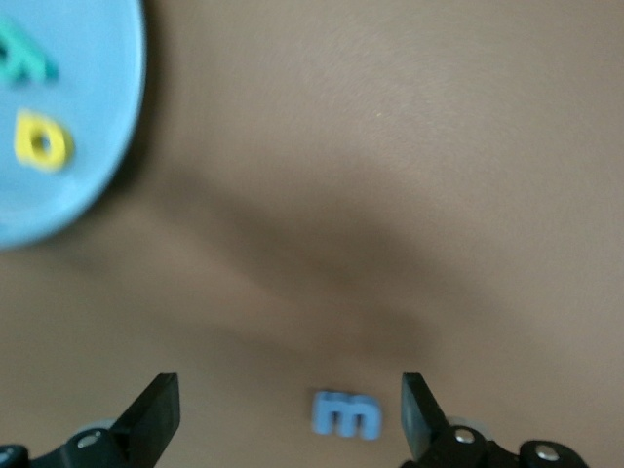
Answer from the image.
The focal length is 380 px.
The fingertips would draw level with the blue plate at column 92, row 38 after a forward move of 2.6 cm.
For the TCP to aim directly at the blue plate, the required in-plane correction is 9.5 cm left and 15.5 cm up.
